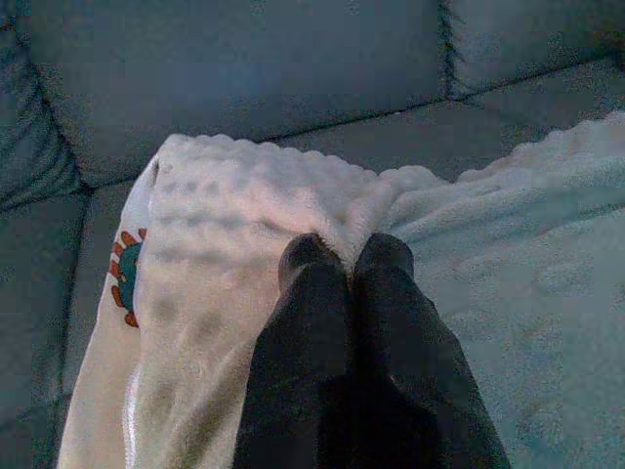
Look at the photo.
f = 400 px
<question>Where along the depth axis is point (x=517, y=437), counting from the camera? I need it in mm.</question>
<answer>About 73mm.</answer>
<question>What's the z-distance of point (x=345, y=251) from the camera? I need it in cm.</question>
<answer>About 9.2cm.</answer>
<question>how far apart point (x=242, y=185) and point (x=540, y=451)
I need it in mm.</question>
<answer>About 107mm.</answer>
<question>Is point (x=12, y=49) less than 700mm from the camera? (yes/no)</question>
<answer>Yes.</answer>
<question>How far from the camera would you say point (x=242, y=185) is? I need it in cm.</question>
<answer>About 13.5cm.</answer>
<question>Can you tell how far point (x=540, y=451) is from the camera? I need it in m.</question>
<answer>About 0.071m.</answer>
